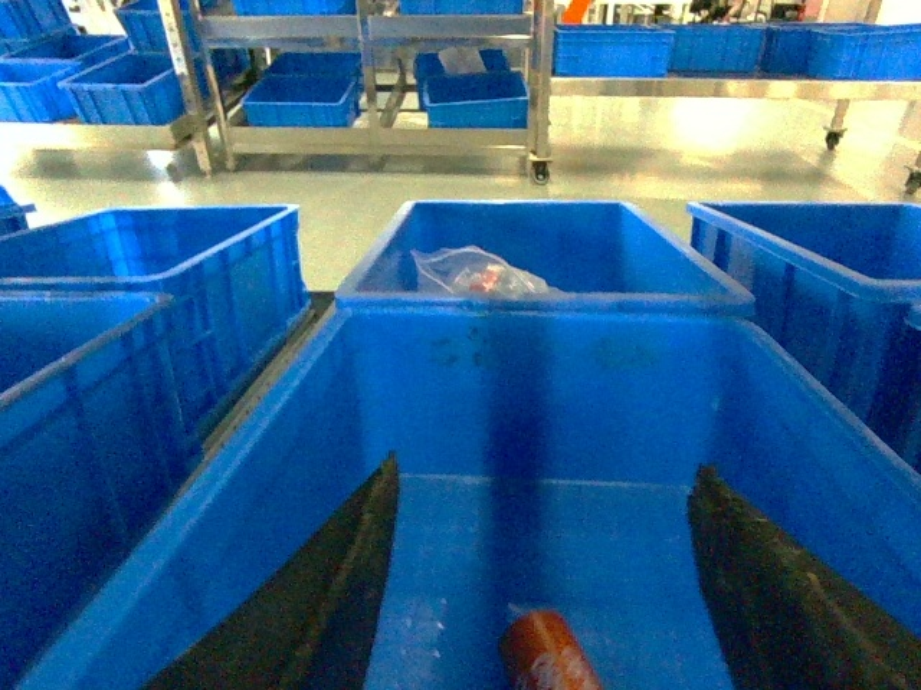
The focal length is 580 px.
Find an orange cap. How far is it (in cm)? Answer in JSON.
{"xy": [546, 651], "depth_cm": 31.4}
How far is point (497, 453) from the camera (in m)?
0.499
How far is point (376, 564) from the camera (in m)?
0.087
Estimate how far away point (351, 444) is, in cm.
45.6
